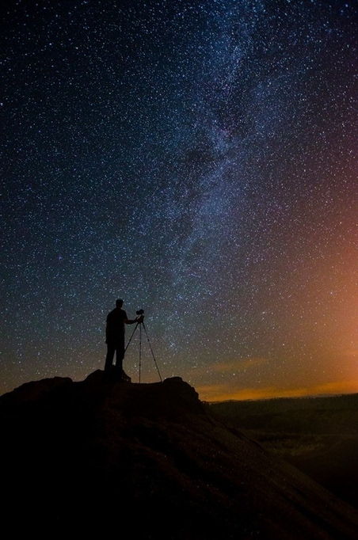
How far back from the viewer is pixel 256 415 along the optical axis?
114 feet

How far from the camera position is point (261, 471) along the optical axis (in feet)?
22.2

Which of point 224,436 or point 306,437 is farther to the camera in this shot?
point 306,437

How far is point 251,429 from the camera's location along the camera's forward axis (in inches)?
1096

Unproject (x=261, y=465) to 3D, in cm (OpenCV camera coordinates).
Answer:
(174, 411, 723)

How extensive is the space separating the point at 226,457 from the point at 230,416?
117ft

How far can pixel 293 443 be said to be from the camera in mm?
20688

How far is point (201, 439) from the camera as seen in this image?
22.2ft

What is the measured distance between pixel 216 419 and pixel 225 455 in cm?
288

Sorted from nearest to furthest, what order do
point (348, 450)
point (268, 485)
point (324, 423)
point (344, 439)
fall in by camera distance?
point (268, 485) < point (348, 450) < point (344, 439) < point (324, 423)

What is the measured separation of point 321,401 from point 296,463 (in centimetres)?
4617

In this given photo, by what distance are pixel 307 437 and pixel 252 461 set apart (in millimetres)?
17793

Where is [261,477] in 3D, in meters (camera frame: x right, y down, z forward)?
(1.51, 3.78, 6.29)

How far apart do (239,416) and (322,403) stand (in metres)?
18.0

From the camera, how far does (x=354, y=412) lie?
3122 cm

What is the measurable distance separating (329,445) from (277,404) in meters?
44.2

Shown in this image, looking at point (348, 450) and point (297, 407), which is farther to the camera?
point (297, 407)

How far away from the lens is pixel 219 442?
707cm

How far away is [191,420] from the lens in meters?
7.54

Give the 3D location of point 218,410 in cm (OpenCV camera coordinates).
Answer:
(600, 2111, 5175)

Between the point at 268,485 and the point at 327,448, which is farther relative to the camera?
the point at 327,448

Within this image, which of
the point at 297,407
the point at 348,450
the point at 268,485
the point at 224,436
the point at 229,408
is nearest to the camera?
the point at 268,485

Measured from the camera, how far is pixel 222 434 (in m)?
7.84
